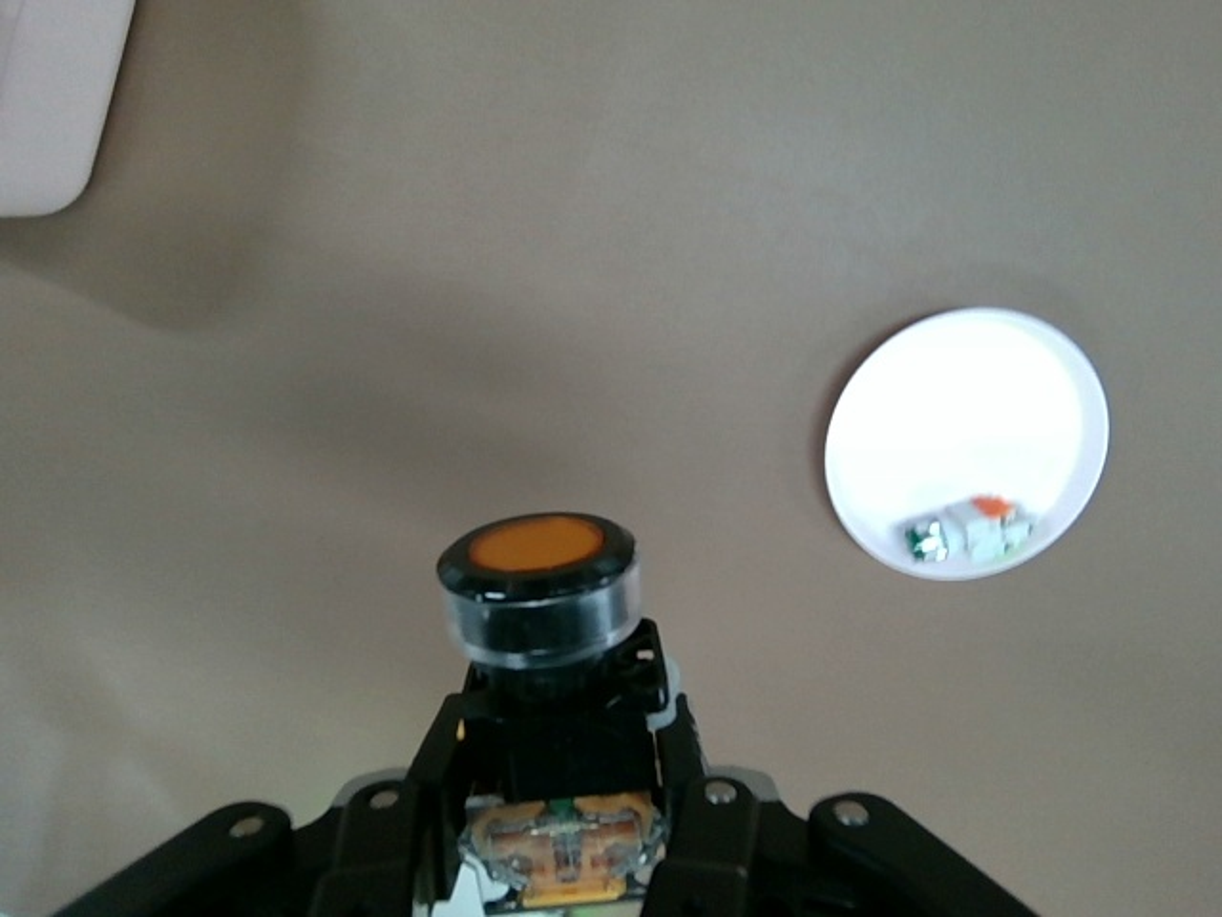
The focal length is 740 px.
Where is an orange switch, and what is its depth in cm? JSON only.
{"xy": [537, 574], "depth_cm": 12.2}
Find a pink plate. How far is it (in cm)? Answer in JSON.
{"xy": [1039, 394], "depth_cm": 49.0}
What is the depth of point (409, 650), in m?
0.573
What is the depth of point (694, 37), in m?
0.447
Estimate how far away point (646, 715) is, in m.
0.125
